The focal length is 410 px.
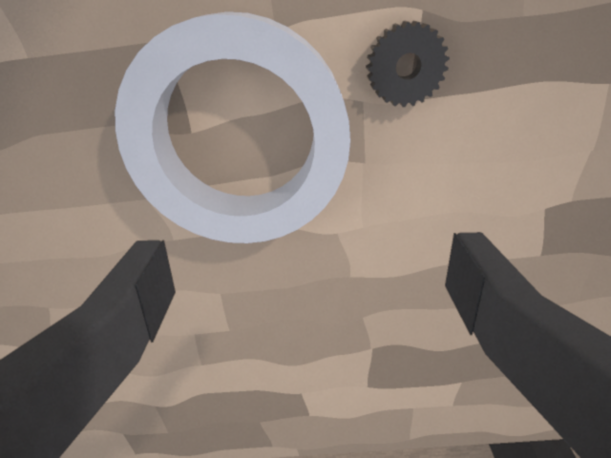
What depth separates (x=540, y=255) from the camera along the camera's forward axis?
25.2 centimetres

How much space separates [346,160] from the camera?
0.195 m

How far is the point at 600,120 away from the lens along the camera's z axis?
8.24 inches

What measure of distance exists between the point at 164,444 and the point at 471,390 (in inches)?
10.27

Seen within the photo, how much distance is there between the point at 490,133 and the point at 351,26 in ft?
0.297

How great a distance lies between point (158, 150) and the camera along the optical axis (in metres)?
0.196

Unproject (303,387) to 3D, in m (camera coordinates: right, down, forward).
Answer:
(-0.002, 0.123, 0.314)

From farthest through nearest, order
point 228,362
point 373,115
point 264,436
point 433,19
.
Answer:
point 264,436 → point 228,362 → point 373,115 → point 433,19

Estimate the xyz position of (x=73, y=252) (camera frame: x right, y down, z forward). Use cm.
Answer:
(-14.3, 1.4, 25.0)

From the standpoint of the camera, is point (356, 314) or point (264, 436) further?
point (264, 436)

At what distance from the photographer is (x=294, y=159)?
220 mm

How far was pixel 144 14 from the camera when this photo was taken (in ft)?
0.604

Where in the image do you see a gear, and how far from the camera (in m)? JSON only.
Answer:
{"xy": [425, 68], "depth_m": 0.188}

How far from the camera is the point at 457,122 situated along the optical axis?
0.209 metres

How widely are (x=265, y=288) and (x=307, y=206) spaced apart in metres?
0.081

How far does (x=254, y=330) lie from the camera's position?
0.284m

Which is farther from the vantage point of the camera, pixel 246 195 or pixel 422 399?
pixel 422 399

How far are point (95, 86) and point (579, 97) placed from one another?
0.241 meters
